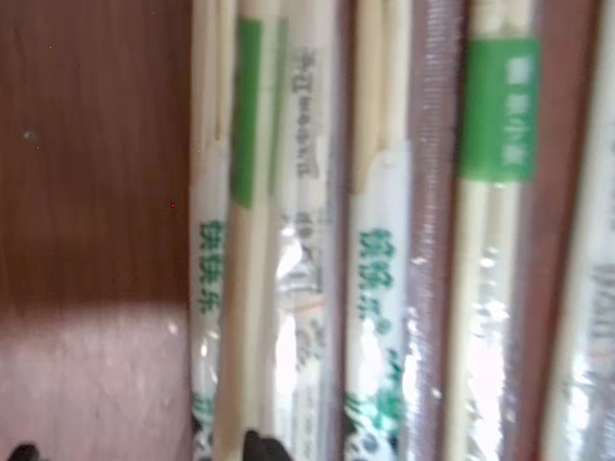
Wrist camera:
The surface at column 42, row 15 is at a depth of 94 millimetres.
Of the two, the surface at column 177, row 124 and the surface at column 441, row 112, the farther is the surface at column 441, row 112.
The camera is separated from the surface at column 208, row 456 by 139 millimetres.
